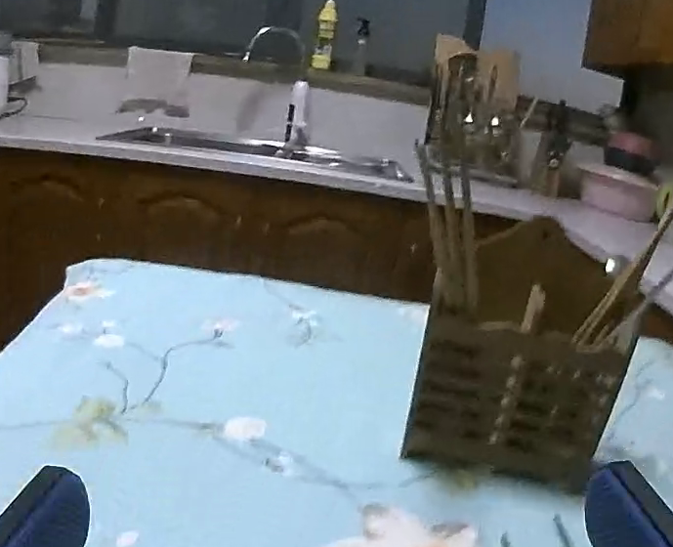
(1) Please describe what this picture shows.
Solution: The picture shows a kitchen in which a slatted holder containing chopsticks and other utensils stands on a table with a light blue floral cloth, with a sink and wooden cabinets behind it.
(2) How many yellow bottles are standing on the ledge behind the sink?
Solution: One yellow bottle
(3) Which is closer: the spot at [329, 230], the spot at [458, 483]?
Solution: spot at [458, 483]
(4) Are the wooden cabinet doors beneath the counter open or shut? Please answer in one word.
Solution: Shut
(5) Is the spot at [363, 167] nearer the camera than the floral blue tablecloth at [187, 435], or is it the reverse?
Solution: floral blue tablecloth at [187, 435]
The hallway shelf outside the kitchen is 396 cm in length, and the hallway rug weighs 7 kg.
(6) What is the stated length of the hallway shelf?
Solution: 396 cm
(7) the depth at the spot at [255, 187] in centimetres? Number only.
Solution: 141
